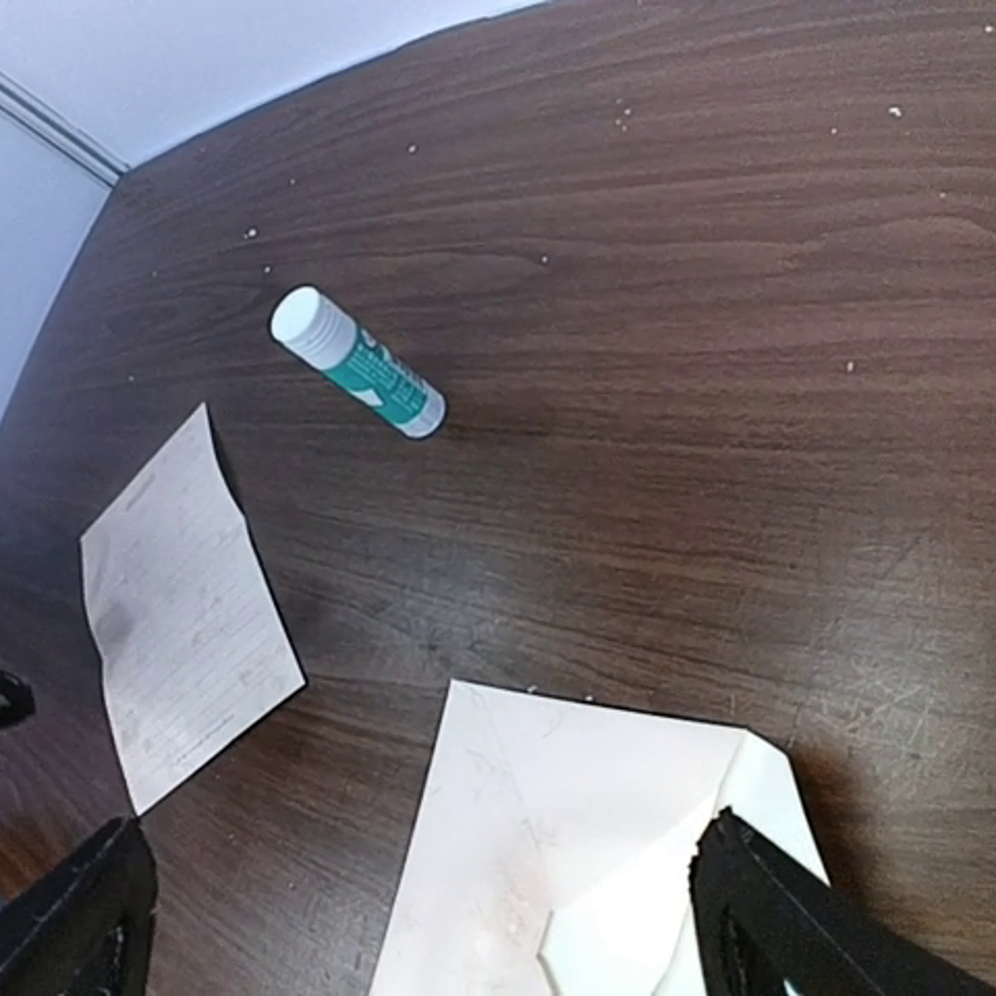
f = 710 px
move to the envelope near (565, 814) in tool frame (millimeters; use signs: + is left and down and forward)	(-49, 98, 92)
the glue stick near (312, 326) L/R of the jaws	left
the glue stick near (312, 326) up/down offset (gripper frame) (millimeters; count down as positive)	-43
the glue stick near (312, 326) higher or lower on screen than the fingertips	higher
